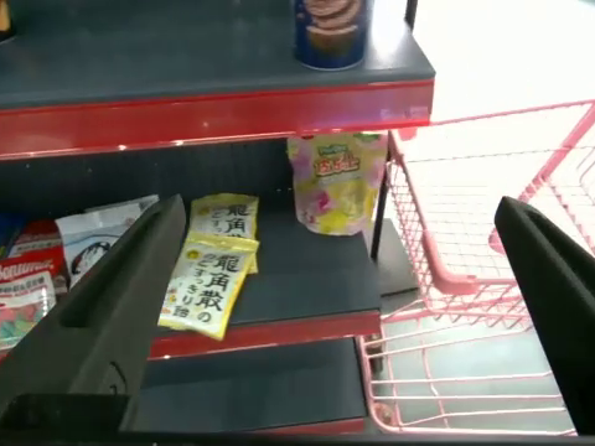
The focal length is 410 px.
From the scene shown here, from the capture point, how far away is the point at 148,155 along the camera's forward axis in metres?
0.761

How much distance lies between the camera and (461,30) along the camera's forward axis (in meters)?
2.377

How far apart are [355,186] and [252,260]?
22.2cm

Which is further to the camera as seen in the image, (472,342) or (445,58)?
(445,58)

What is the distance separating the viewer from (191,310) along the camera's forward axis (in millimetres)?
646

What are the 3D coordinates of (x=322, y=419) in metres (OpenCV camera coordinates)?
(0.058, 0.447, 0.920)

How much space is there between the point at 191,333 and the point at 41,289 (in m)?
0.256

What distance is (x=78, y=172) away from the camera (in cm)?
77.2

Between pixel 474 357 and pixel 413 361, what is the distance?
0.159 metres

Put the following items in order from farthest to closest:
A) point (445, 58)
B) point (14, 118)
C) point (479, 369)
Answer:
1. point (445, 58)
2. point (479, 369)
3. point (14, 118)

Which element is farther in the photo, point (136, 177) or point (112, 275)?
point (136, 177)

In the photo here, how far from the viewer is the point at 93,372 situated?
72mm

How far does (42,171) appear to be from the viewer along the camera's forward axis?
0.766m

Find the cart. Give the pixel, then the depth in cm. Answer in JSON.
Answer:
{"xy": [458, 283], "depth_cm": 46.0}

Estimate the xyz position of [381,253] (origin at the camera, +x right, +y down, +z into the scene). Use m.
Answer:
(0.260, 0.097, 1.262)

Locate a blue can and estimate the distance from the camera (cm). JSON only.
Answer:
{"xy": [331, 30], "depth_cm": 33.2}

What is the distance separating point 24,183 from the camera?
2.551ft

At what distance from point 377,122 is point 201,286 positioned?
43.3 cm

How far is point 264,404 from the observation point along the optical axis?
0.944 m
